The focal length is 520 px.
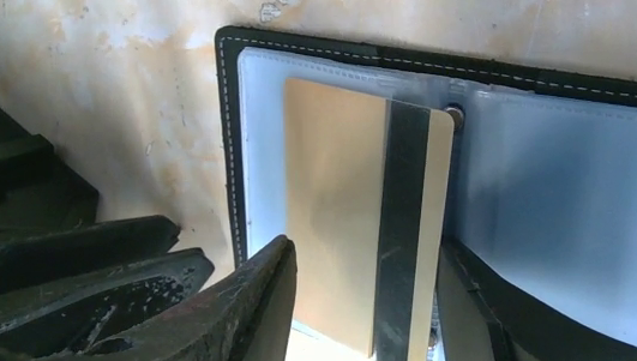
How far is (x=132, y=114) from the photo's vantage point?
0.21 m

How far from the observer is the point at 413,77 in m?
0.13

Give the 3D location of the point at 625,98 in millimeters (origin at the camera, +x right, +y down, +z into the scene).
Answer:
(68, -18, 107)

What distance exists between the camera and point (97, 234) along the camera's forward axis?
0.651 ft

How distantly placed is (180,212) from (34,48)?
0.324 ft

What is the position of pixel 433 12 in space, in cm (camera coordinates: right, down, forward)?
(3.0, -4.3, 13.1)

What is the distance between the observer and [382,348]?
0.525ft

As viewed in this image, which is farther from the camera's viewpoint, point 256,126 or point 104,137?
point 104,137

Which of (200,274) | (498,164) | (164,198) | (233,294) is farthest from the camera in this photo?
(164,198)

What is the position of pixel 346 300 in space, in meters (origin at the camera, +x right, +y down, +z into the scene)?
(0.009, 0.037, 0.162)

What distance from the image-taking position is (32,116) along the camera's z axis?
0.26 metres

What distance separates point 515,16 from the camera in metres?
0.12

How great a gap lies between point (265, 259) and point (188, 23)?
0.10 m

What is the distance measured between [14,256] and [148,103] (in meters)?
0.07

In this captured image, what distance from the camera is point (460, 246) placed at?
5.03 inches

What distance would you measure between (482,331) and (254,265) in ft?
0.17

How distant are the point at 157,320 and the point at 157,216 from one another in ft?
0.42

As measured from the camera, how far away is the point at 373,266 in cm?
15.1

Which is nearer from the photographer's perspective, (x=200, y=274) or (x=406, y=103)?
(x=406, y=103)

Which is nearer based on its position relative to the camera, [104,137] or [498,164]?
[498,164]

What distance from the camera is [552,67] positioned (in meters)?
0.12

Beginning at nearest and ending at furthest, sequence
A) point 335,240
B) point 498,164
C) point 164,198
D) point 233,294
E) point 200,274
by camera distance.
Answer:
point 233,294, point 498,164, point 335,240, point 200,274, point 164,198

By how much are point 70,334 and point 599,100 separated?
6.45 inches
